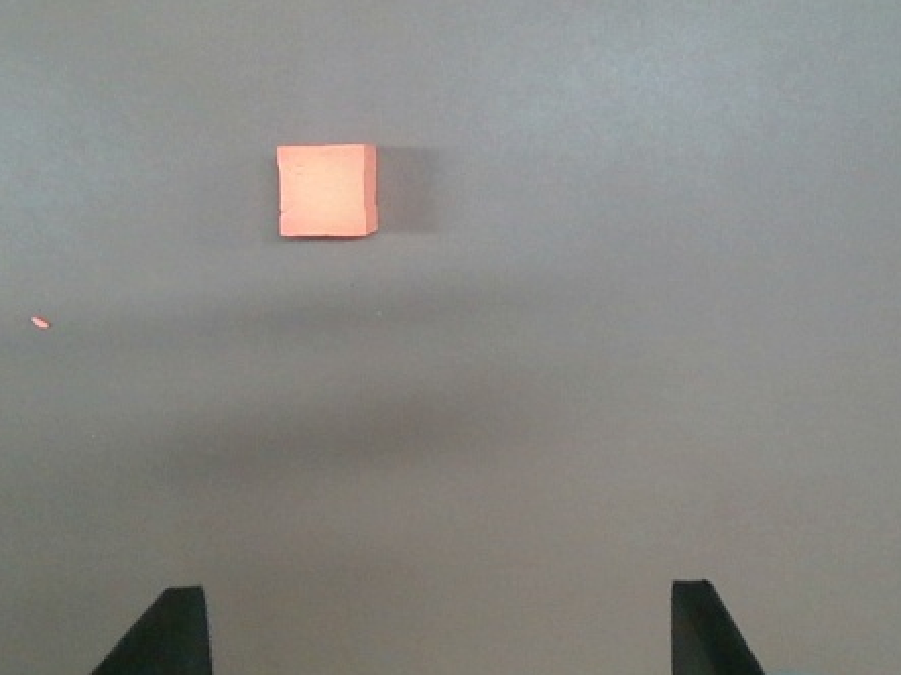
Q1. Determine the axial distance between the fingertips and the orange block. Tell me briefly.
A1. The gripper's remaining advance to be level with the orange block is 386 millimeters.

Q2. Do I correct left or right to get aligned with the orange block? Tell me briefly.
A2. With the gripper as reference, the orange block sits to the left.

